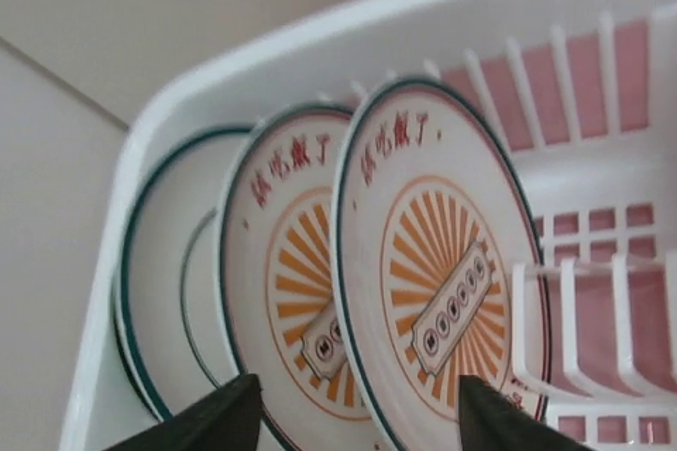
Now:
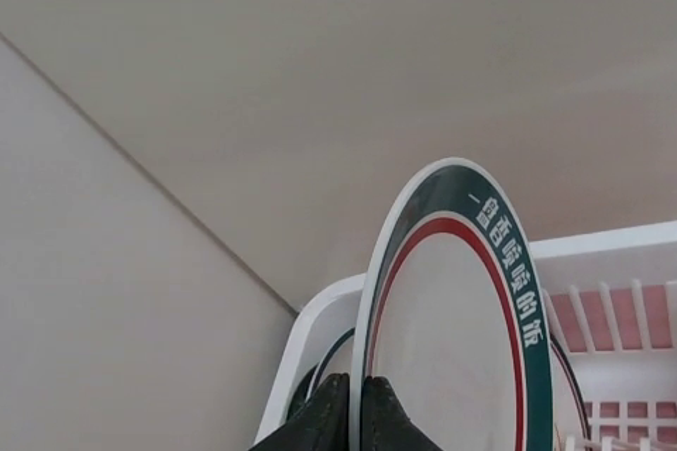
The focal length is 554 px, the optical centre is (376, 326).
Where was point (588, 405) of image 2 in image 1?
[538, 221]
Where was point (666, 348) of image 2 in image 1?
[640, 129]
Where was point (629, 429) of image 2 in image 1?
[592, 246]
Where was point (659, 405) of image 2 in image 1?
[630, 210]
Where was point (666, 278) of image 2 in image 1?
[651, 5]
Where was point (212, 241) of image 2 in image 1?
[18, 58]
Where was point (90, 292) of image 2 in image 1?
out of view
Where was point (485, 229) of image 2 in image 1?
out of view
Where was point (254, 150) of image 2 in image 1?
out of view
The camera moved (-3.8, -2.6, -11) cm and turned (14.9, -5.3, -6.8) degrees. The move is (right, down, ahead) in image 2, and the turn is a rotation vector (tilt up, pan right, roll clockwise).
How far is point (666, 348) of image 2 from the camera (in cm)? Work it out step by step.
Same point in image 1: (640, 129)
Lens distortion: small
With the camera's turn undone = (640, 129) rotated by (-14.9, 5.3, 6.8) degrees = (704, 310)
Shift in x = 704 − 666 = 38 px
Pixels from centre = 704 − 376 = 328 px
Depth = (focal length × move right − pixels from centre × move ahead) / shift = (554 × (-3.8) − 328 × (-11)) / 38 = (-2105.2 − (-3608)) / 38 = 1502.8 / 38 = 39.5 cm
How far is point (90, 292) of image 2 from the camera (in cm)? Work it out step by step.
Same point in image 1: out of view, so can't triangulate
Depth ≈ 48.0 cm
